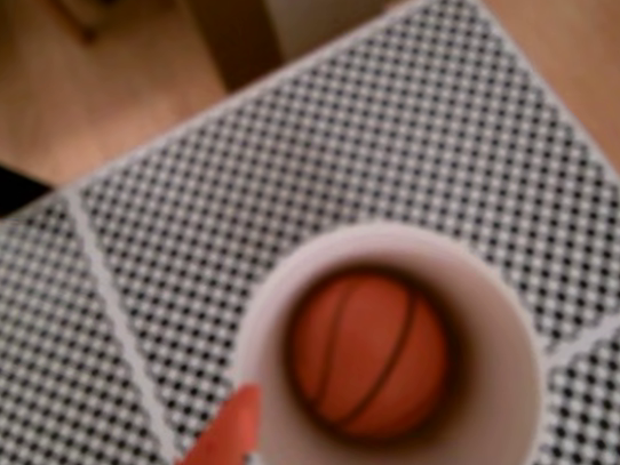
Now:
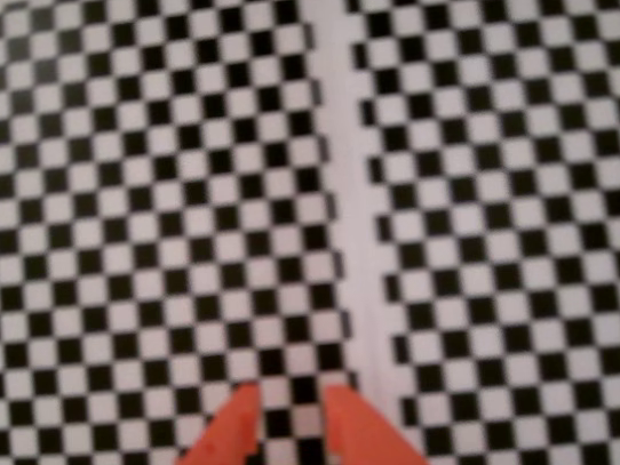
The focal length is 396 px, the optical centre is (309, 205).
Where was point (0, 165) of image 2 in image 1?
out of view
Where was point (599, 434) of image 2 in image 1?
out of view
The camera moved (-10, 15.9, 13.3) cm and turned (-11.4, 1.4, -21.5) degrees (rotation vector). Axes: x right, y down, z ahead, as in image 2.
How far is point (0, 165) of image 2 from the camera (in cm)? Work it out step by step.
In image 1: out of view, so can't triangulate
Depth by eye ≈ 10.3 cm
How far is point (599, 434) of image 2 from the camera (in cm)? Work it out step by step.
In image 1: out of view, so can't triangulate
Depth by eye ≈ 9.3 cm
